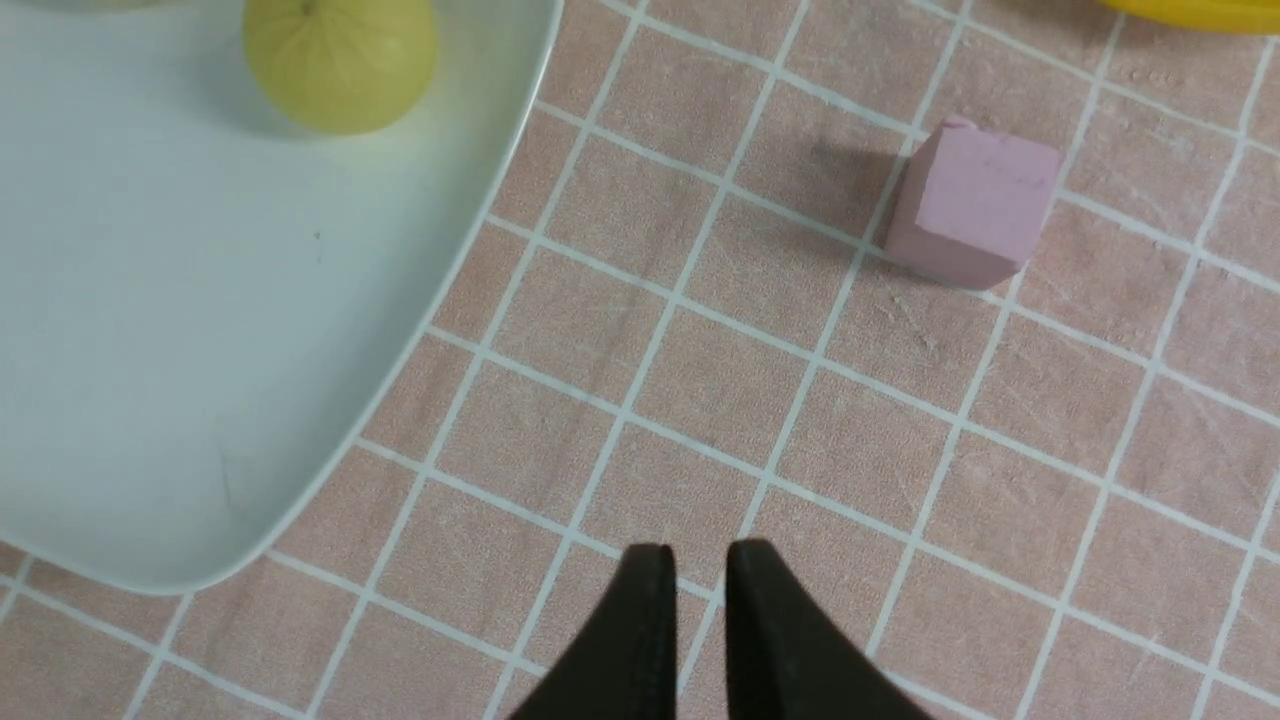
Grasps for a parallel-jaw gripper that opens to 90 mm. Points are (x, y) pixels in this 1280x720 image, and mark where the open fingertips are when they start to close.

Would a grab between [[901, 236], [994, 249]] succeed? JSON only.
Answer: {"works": false, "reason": "too_narrow"}

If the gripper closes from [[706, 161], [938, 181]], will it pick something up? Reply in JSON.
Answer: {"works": false, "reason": "finger_hits_object"}

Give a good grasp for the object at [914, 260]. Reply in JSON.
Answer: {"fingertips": [[864, 186], [1044, 247]]}

